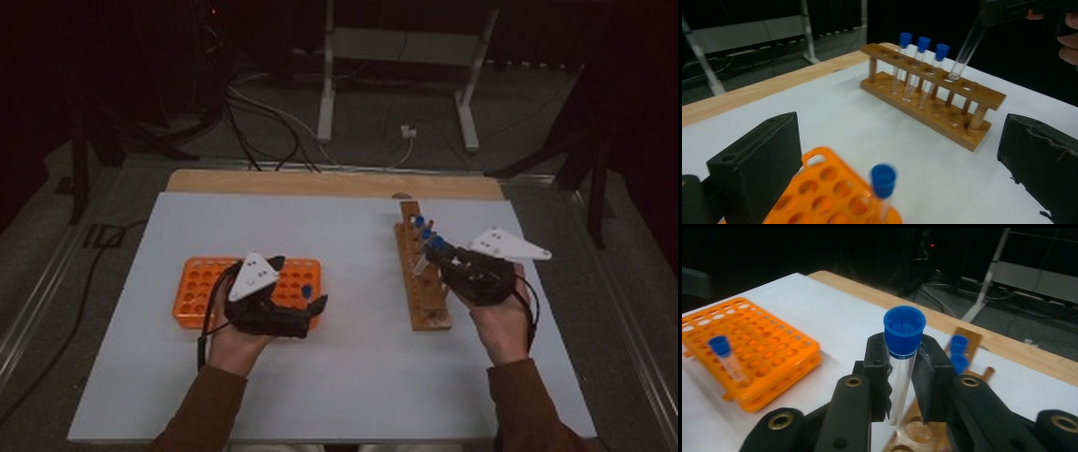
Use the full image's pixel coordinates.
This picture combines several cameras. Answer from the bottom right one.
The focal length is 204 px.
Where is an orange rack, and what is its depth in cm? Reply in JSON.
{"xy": [766, 344], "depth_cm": 30.3}
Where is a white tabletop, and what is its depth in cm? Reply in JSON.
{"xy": [836, 312], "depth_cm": 46.1}
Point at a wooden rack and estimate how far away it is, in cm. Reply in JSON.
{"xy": [972, 344], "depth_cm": 25.6}
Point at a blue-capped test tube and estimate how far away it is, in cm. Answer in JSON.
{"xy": [900, 368], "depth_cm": 8.0}
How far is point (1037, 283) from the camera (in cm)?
137.2
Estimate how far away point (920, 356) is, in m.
0.083
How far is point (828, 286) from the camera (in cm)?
55.9
